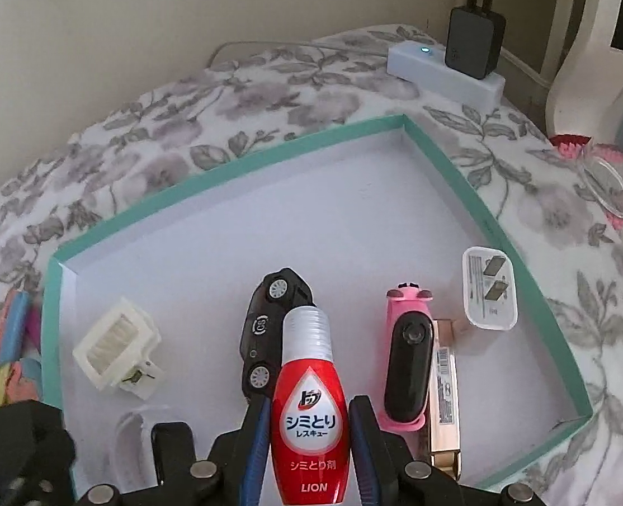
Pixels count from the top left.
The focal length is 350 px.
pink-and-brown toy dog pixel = no pink-and-brown toy dog in view
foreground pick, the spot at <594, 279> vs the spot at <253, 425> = the spot at <253, 425>
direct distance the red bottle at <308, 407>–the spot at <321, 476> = 2.4 centimeters
